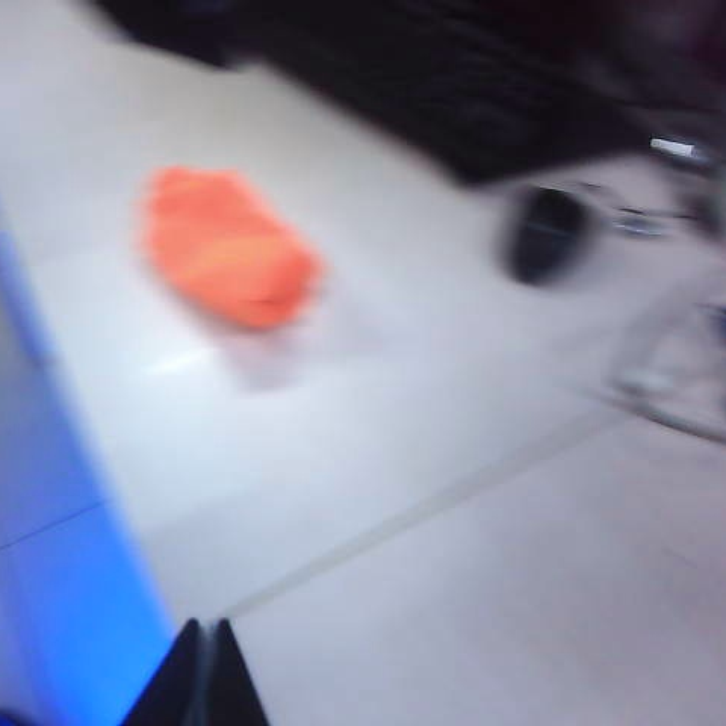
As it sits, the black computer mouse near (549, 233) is 3.4 centimetres tall.
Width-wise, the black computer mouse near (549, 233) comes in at 5.3 centimetres.
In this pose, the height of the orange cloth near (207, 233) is 5.3 centimetres.
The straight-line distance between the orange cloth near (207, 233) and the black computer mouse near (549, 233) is 26.3 centimetres.
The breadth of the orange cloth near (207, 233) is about 8.8 centimetres.
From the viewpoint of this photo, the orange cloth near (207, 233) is 50.7 centimetres away.
